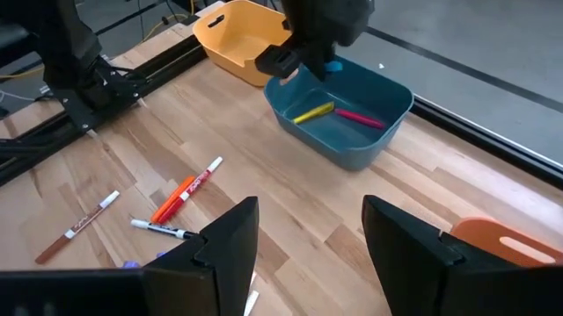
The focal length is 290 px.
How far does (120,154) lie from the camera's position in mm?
509

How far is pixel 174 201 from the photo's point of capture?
0.430 m

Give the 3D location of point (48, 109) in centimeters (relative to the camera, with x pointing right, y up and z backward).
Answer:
(-50.7, 10.6, -60.0)

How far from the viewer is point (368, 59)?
198.6 centimetres

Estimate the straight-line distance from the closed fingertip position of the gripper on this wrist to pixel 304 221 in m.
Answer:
0.301

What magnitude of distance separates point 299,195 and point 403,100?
0.692ft

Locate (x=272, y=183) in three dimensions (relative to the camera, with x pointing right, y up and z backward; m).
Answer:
(-0.022, -0.037, -0.442)

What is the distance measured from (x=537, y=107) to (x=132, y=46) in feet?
9.330

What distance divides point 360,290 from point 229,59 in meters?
0.456

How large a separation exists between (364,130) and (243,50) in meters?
0.343

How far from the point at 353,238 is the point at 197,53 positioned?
51.9cm

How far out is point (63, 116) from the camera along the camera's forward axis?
55.8 centimetres

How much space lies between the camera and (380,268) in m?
0.089

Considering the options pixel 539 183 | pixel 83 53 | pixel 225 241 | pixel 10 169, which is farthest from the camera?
pixel 10 169

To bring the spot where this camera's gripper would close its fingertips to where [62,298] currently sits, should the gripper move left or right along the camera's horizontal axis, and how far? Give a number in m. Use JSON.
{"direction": "left", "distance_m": 0.039}

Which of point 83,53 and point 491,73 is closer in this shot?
point 83,53

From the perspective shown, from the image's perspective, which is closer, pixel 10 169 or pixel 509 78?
pixel 10 169

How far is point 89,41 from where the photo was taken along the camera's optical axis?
18.38 inches

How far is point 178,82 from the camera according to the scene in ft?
1.997

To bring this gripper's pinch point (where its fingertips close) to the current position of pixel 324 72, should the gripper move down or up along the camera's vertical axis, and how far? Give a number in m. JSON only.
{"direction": "up", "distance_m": 0.151}

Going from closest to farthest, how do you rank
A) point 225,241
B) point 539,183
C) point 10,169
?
point 225,241 < point 539,183 < point 10,169

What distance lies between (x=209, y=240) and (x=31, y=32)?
561 millimetres

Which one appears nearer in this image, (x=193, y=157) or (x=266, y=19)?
(x=193, y=157)

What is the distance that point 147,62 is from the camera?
62.9 cm

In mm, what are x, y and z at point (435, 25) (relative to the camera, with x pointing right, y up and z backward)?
(1122, 1002, -2121)

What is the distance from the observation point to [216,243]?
0.069m

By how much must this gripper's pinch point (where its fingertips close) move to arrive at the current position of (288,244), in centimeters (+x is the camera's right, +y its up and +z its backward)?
(-0.7, -9.7, -27.6)
